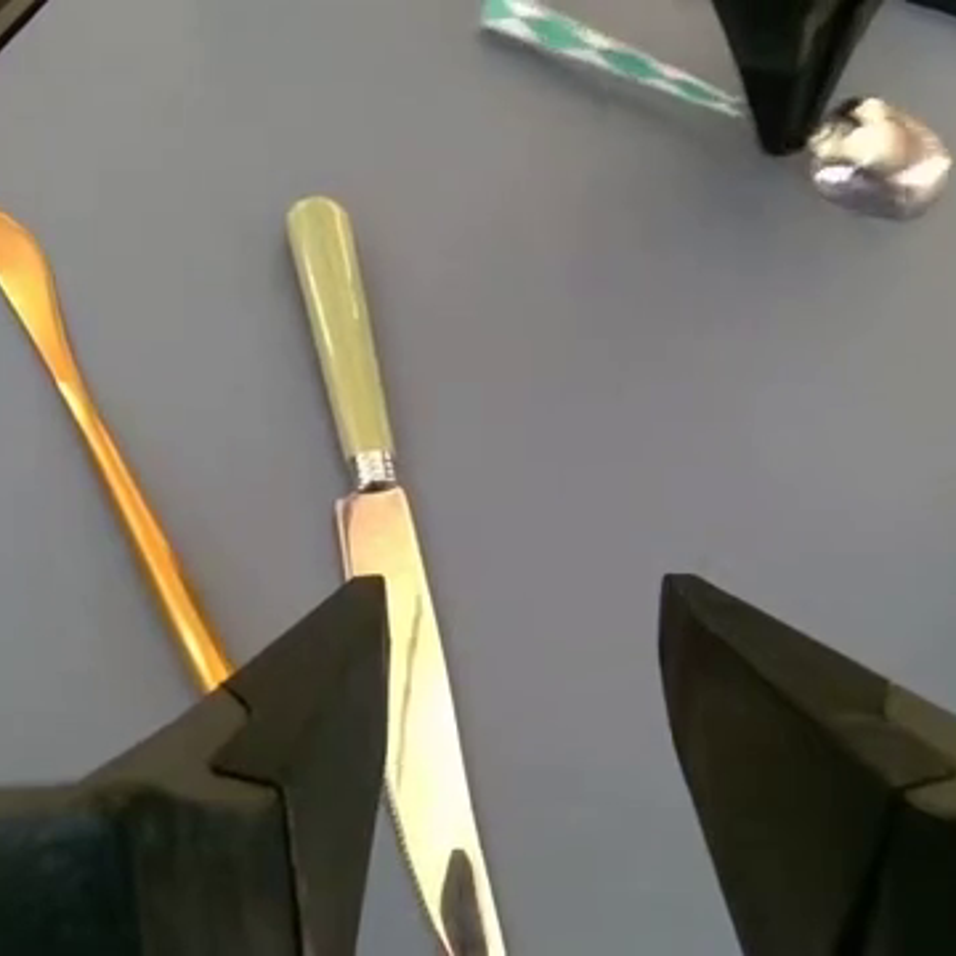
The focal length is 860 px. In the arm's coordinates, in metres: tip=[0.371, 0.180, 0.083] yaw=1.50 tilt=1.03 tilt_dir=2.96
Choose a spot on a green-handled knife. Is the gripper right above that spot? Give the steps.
Green-handled knife: pixel (362, 452)
Spot straight below the gripper: (413, 825)
Gap right in the picture ~ -0.016 m
Gap up in the picture ~ 0.091 m
Picture right, in the arm's axes = (cos(yaw), sin(yaw)) = (cos(1.50), sin(1.50)) = (0.071, 0.997)
Picture up, in the arm's axes = (-sin(yaw), cos(yaw)) = (-0.997, 0.071)
Move = gap right * picture right + gap up * picture up = -0.016 * (0.071, 0.997) + 0.091 * (-0.997, 0.071) = (-0.092, -0.009) m
Target = tip + move = (0.371, 0.180) + (-0.092, -0.009) = (0.279, 0.171) m
Distance to move = sqrt((-0.092)**2 + (-0.009)**2) = 0.092 m
Lined up (within 0.02 m)? 0.092 >= 0.02, so no
